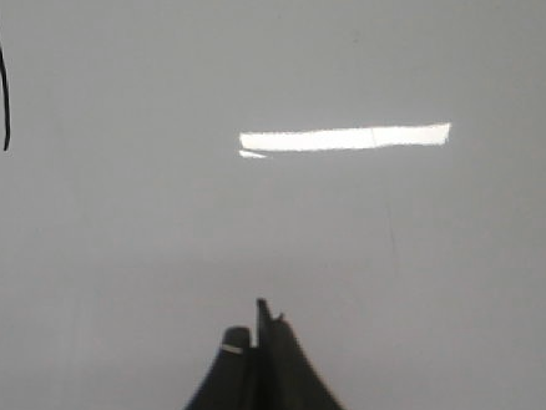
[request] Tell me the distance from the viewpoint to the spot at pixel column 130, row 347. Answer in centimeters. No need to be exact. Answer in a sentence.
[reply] From the viewpoint of this photo, the spot at pixel column 130, row 347 is 36 cm away.
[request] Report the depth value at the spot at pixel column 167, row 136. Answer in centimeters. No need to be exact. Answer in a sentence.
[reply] The distance between the lens and the spot at pixel column 167, row 136 is 35 cm.
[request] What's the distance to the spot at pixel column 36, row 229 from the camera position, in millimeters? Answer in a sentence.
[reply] Relative to the camera, the spot at pixel column 36, row 229 sits at a depth of 358 mm.
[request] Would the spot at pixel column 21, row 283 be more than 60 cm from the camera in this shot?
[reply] no
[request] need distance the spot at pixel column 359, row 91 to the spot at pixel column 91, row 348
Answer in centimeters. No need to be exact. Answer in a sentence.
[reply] As the crow flies, the spot at pixel column 359, row 91 to the spot at pixel column 91, row 348 is 22 cm.
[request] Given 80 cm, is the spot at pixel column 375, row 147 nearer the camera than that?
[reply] yes
